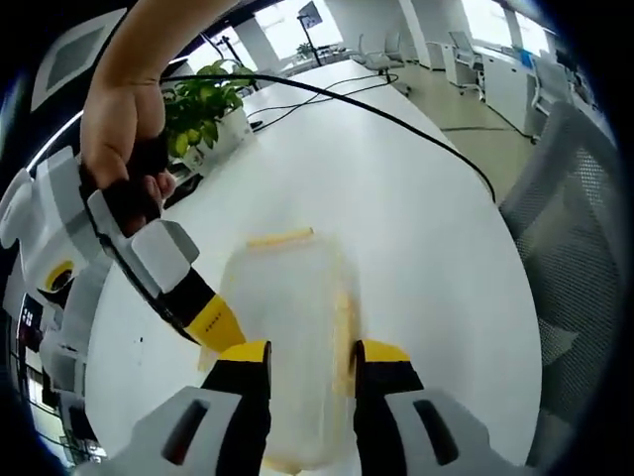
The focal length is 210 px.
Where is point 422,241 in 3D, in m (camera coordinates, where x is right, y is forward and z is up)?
(0.115, 0.201, 0.004)

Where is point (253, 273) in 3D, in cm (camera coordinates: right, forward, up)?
(-7.8, 26.1, -3.5)

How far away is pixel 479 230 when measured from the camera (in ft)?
0.587

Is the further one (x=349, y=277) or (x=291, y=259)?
(x=291, y=259)

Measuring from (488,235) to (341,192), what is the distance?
20.1 cm

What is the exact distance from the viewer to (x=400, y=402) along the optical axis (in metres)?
0.047

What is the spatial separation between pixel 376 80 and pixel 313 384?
868mm

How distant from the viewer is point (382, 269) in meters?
0.202

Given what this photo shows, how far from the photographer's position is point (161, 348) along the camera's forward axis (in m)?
0.245

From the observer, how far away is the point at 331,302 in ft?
0.666

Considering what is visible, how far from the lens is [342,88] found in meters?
0.596

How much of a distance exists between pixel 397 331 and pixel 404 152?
0.878 ft

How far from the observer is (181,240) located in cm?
10.5

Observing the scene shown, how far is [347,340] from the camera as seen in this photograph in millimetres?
176

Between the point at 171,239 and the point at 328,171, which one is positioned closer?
the point at 171,239

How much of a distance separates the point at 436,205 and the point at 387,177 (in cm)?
8.4

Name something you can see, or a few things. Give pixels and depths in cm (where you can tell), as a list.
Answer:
- grey mesh office chair (570, 228)
- white oval table (396, 208): 23.7 cm
- yellow latch (279, 236): 27.9 cm
- clear rectangular plastic food container (293, 342)
- green leafy potted plant (203, 110): 42.1 cm
- black cable (396, 119)

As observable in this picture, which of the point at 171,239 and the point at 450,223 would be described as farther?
the point at 450,223
